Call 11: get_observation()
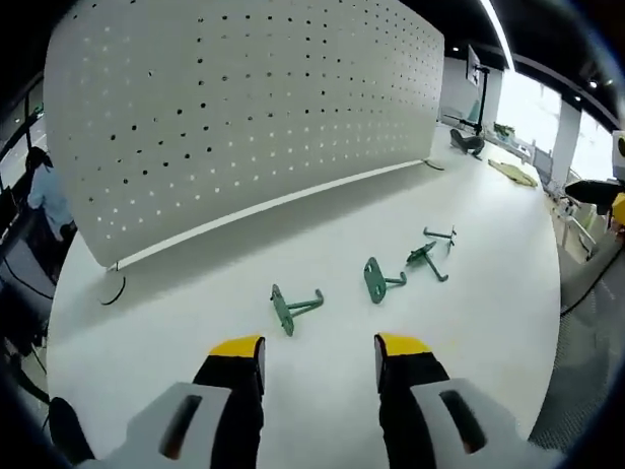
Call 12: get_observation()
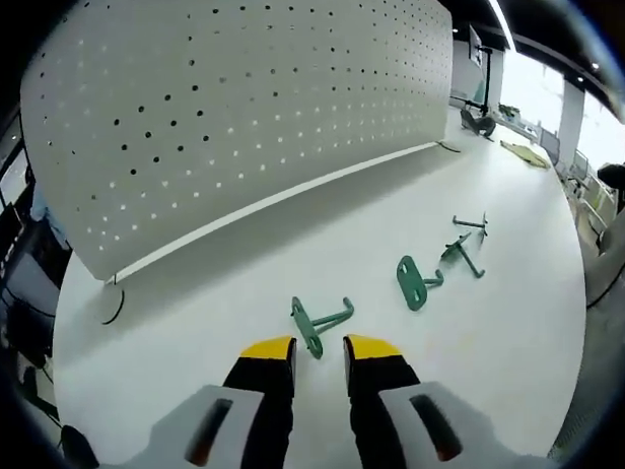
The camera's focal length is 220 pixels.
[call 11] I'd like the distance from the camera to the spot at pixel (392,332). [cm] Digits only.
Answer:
15.5
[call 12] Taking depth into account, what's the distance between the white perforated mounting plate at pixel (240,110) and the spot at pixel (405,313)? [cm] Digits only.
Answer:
22.8
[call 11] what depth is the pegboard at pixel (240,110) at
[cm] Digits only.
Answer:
20.0
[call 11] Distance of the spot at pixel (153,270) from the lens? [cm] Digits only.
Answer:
19.8
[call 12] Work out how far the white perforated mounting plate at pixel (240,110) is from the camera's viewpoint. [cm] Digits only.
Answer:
17.3
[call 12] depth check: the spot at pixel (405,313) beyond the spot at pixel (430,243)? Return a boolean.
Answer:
false
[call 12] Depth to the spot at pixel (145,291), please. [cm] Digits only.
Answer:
16.5
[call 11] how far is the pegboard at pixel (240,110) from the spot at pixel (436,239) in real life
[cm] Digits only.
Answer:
28.5
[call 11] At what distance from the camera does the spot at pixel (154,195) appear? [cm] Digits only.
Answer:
19.0
